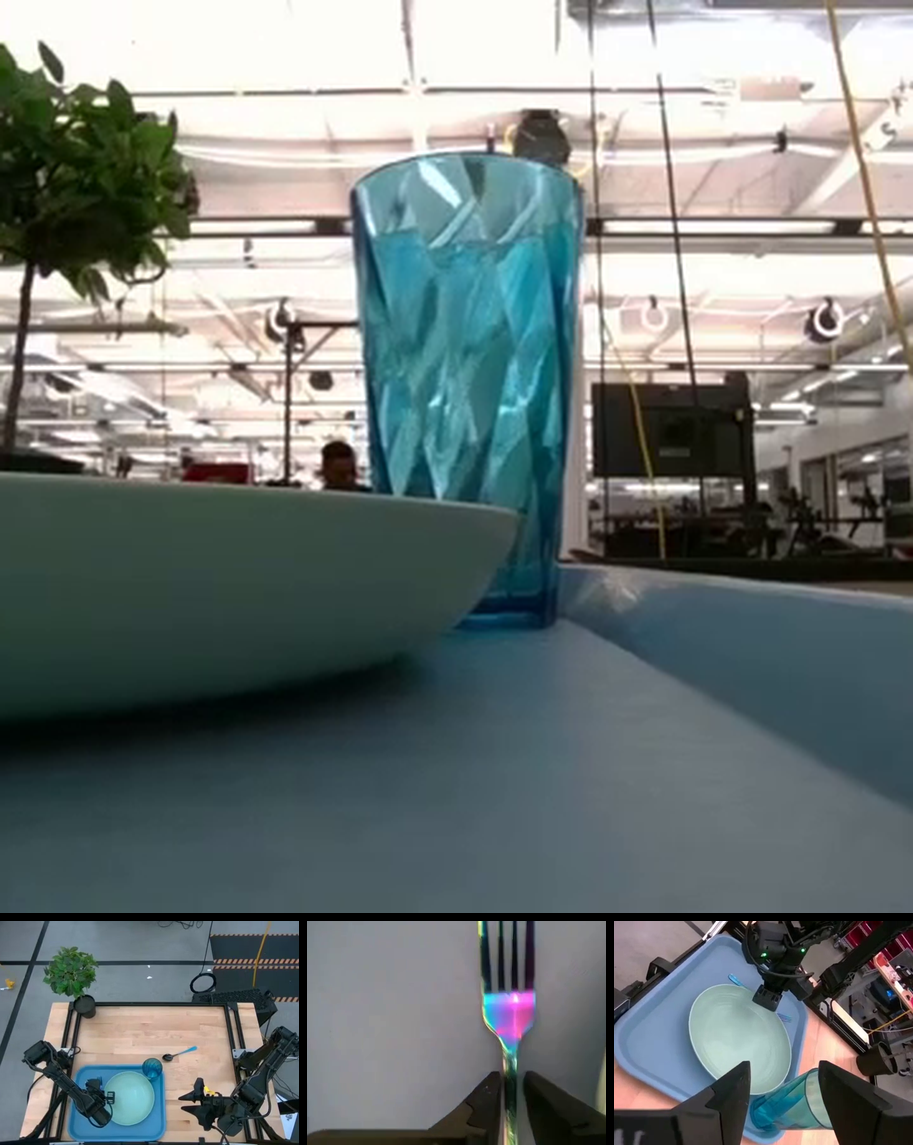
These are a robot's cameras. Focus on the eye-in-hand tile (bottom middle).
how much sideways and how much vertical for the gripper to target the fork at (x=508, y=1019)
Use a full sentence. The lateral and vertical move bringing the gripper in line with the fork at (x=508, y=1019) is 1 millimetre to the left and 30 millimetres up.
